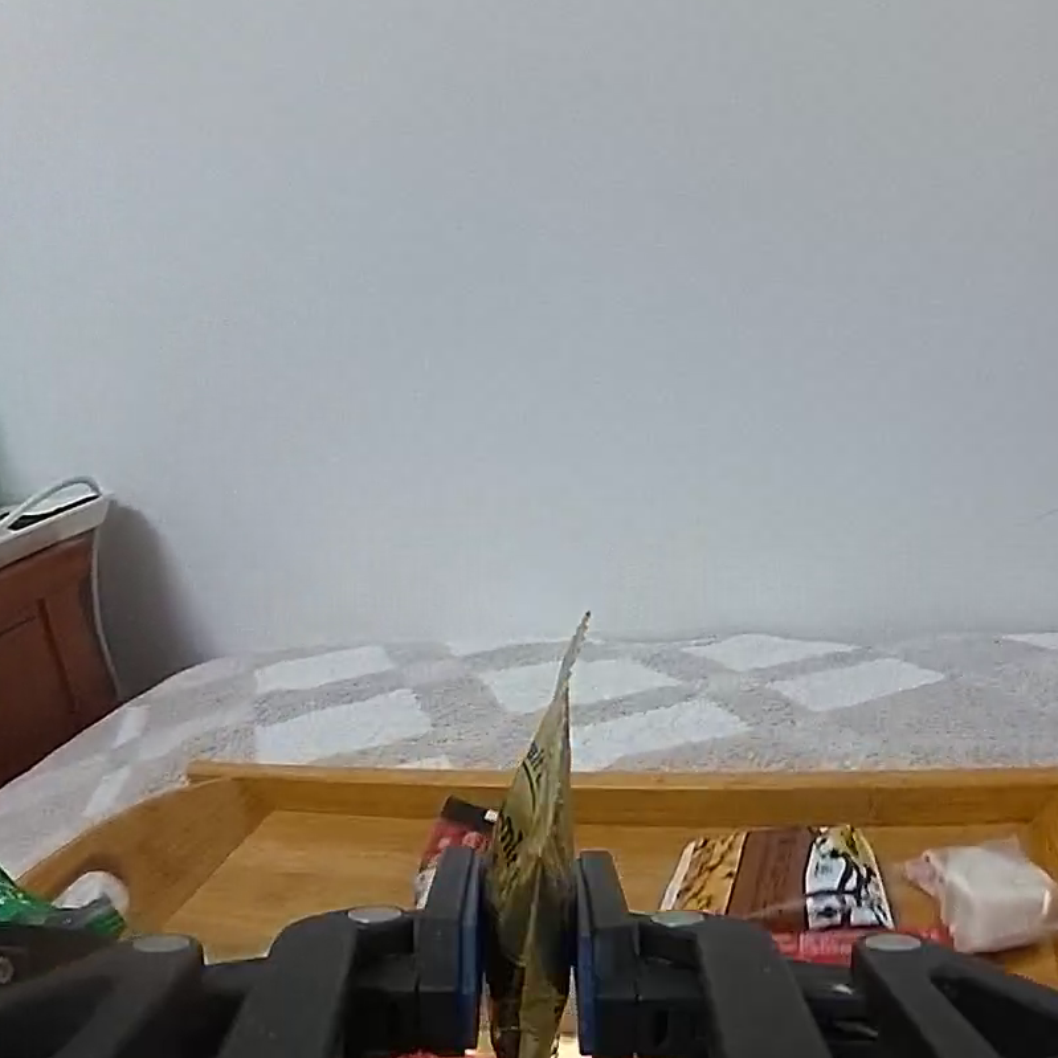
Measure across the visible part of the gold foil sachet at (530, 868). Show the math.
Actual size ≈ 1.0 cm
Opposite edges: (489, 867), (574, 871)
Size in the image = √((574 − 489)² + (871 − 867)²) = 85 px
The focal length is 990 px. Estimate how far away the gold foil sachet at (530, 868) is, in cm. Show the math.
Depth = focal length × actual size / size in the image = 990 × 1.0 / 85 = 11.6 cm
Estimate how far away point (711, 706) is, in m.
0.490
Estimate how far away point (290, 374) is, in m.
0.666
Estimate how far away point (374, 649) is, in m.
0.672
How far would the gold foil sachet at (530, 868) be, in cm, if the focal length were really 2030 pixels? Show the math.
Depth = focal length × actual size / size in the image = 2030 × 1.0 / 85 = 23.9 cm
